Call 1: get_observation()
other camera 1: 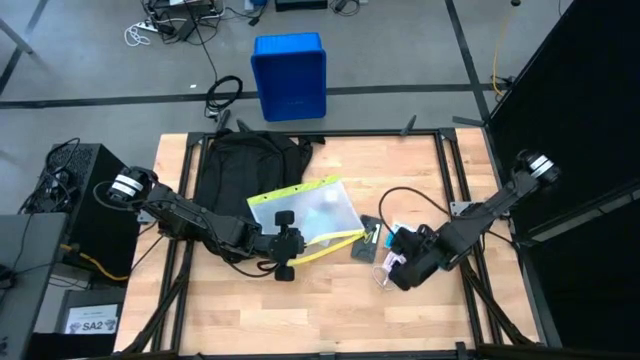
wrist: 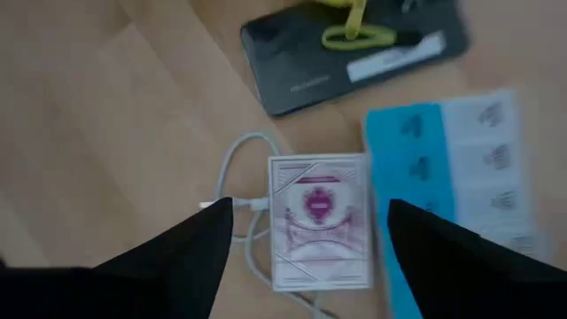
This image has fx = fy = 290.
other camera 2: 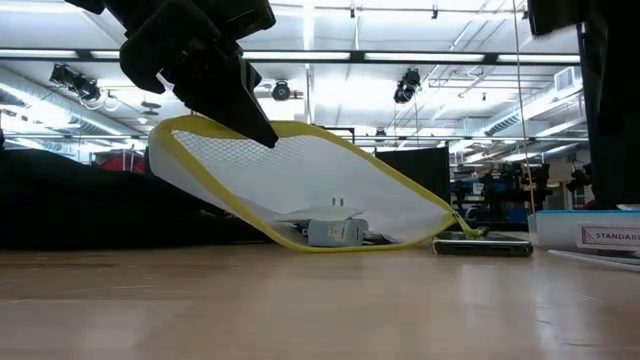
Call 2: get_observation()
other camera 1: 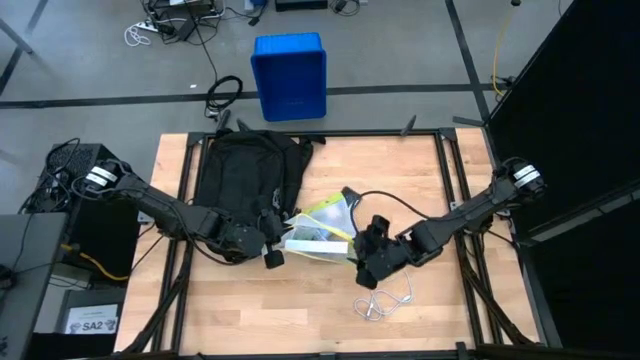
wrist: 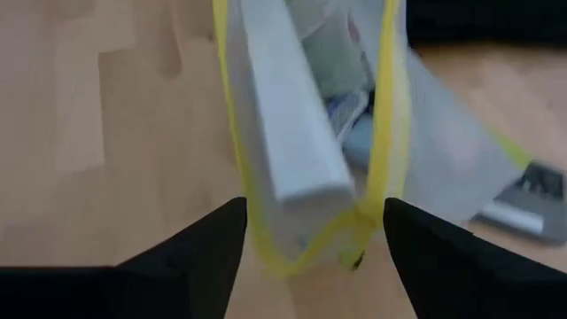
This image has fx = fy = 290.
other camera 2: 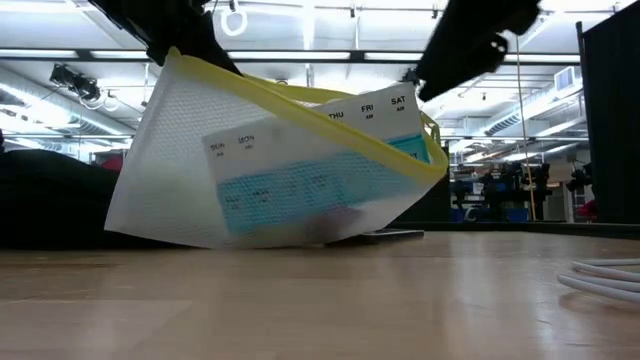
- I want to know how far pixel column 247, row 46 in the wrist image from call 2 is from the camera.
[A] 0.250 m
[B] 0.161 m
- B
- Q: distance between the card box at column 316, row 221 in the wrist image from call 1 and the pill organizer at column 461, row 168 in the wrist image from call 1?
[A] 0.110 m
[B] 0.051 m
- A
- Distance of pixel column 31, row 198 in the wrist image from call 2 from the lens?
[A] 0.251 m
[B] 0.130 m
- A
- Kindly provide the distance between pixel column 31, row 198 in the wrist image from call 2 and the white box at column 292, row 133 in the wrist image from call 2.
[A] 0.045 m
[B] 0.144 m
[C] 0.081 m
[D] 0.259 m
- D
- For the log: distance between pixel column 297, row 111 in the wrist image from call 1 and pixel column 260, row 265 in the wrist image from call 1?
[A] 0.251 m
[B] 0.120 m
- B
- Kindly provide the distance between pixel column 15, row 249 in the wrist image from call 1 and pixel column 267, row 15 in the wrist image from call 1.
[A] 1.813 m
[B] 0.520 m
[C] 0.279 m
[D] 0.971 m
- C
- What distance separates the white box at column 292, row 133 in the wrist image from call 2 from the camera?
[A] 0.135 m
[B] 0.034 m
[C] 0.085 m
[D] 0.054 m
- A
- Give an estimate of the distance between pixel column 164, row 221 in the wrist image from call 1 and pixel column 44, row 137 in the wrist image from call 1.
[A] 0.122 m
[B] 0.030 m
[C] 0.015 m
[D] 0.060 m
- A
